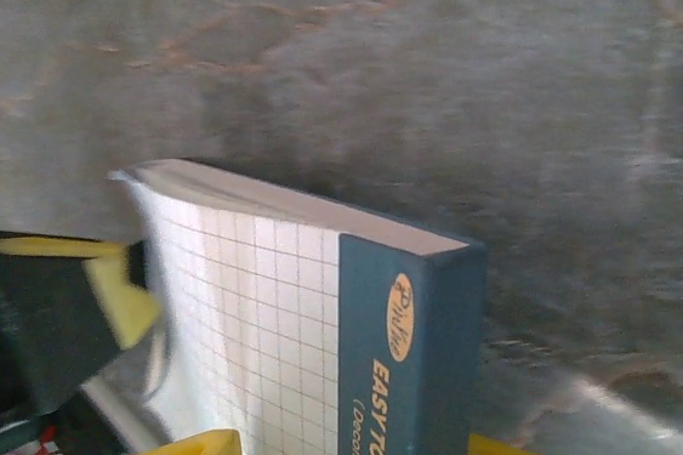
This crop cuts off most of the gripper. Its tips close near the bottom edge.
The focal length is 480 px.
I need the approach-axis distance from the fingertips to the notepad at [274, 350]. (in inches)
Something like 0.3 inches.
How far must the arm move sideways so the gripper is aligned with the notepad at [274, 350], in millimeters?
My estimate is 13 millimeters left.
